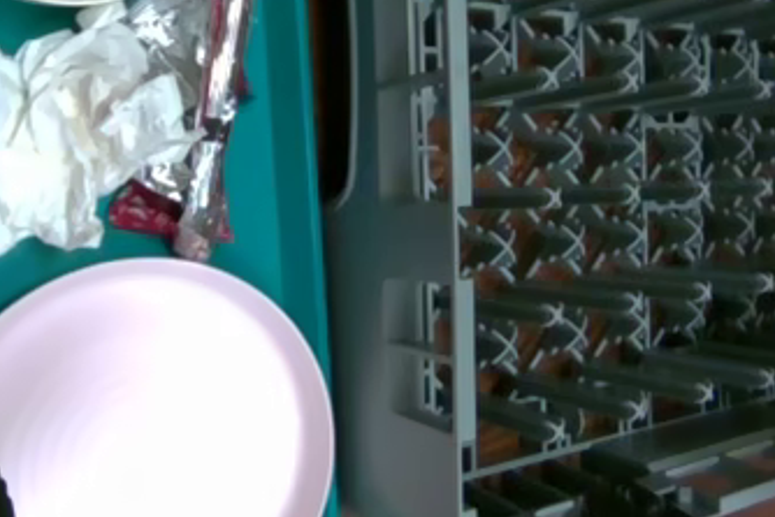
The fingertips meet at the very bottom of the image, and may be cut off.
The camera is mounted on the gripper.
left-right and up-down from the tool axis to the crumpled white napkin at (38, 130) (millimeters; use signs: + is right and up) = -101, -20
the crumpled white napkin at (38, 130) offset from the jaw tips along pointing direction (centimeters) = 21.1
